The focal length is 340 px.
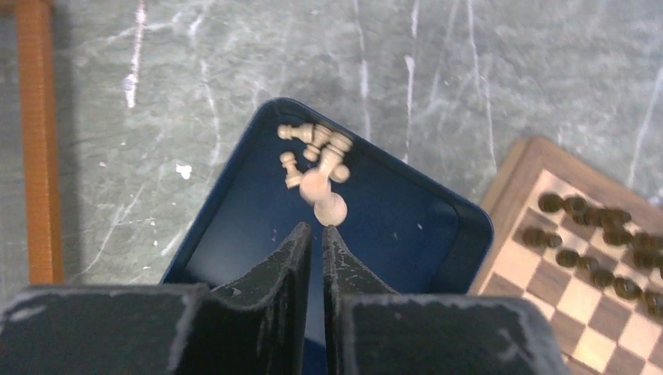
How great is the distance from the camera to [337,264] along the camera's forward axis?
9.5cm

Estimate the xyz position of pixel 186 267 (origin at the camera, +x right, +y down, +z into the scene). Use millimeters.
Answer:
(-114, 62, 266)

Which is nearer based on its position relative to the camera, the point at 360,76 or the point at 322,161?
the point at 322,161

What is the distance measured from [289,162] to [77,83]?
179 mm

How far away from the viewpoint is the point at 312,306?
0.906ft

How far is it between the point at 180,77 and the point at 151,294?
276 mm

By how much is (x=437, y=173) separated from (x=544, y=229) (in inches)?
3.74

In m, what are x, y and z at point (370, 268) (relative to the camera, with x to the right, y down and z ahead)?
(0.033, 0.065, 0.281)

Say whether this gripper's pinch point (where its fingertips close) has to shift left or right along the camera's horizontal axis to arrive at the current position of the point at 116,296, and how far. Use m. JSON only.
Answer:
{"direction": "left", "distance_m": 0.016}

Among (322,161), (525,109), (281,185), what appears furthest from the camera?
(525,109)

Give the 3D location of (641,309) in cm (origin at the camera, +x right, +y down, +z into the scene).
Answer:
(25.6, 9.9, 27.6)

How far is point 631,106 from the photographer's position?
303 millimetres

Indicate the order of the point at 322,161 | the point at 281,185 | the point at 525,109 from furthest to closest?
the point at 525,109
the point at 281,185
the point at 322,161

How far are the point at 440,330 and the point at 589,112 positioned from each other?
0.36 m

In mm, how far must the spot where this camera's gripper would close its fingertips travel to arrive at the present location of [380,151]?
96

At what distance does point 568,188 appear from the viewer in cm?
27.1

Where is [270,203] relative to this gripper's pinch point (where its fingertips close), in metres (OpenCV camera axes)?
(-0.042, -0.006, 0.124)

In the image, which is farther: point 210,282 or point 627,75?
point 627,75

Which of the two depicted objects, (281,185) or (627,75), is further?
(627,75)

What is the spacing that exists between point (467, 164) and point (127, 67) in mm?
292

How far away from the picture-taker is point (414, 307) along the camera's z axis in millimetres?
33

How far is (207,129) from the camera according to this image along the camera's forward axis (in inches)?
10.72

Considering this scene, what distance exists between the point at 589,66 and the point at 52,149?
44.4 cm

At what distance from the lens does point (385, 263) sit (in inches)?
11.08

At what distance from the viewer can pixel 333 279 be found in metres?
0.09

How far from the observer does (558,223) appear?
0.27 metres

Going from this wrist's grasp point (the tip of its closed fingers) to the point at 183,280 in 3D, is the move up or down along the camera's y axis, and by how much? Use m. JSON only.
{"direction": "down", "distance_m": 0.055}
